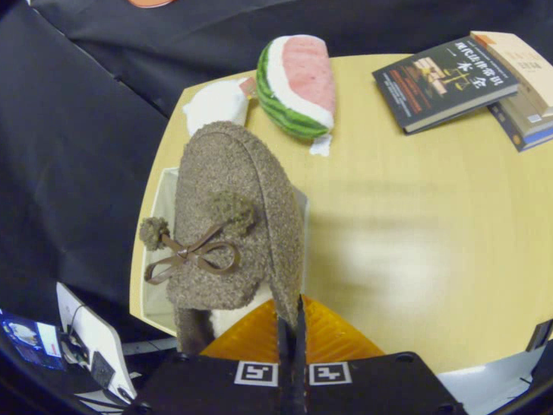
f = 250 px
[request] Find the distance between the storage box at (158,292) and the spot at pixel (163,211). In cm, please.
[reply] 15 centimetres
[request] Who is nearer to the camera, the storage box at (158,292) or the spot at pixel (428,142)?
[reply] the storage box at (158,292)
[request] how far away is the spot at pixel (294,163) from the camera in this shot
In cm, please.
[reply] 46 centimetres
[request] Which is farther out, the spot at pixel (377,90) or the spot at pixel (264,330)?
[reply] the spot at pixel (377,90)
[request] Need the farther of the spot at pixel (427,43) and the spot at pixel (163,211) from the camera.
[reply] the spot at pixel (427,43)
